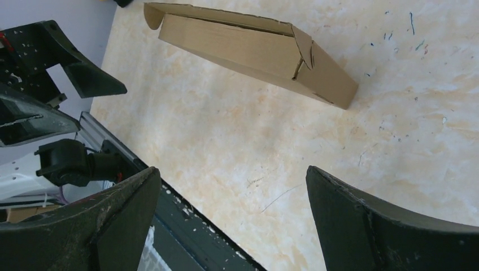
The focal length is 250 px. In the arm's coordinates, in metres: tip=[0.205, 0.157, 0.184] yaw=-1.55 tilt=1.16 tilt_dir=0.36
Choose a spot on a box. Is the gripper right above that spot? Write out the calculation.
Box: at (256, 45)
Spot straight below the gripper: (326, 175)
Error right in the picture: about -0.005 m
Error up in the picture: about 0.101 m
Picture right, in the arm's axes = (cos(yaw), sin(yaw)) = (cos(-1.55), sin(-1.55)) = (0.021, -1.000)
Picture up, in the arm's axes = (-sin(yaw), cos(yaw)) = (1.000, 0.021)
Move = error right * picture right + error up * picture up = -0.005 * (0.021, -1.000) + 0.101 * (1.000, 0.021) = (0.101, 0.007) m
New position = tip + move = (0.205, 0.157) + (0.101, 0.007) = (0.306, 0.164) m
Distance to move = sqrt(0.101^2 + 0.007^2) = 0.101 m
Lined up (within 0.02 m)? 0.101 >= 0.02, so no
